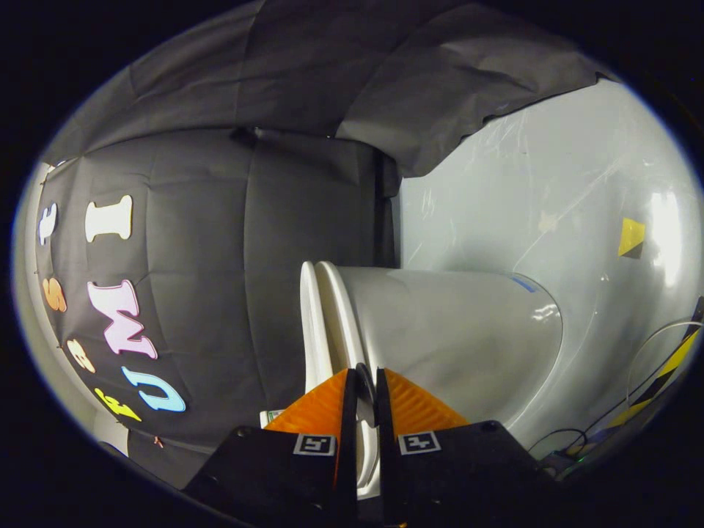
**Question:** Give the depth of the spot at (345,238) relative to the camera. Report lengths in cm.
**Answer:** Approx. 70.4 centimetres.

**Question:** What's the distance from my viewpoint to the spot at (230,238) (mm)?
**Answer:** Approx. 607 millimetres.

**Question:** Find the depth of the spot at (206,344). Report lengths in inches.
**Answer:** Approx. 25.3 inches.

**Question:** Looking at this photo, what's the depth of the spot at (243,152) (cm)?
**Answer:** Approx. 57.6 centimetres.

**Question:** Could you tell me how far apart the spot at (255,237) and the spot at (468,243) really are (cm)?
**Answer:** Approx. 53.8 centimetres.

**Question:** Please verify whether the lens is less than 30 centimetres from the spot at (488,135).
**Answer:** No.

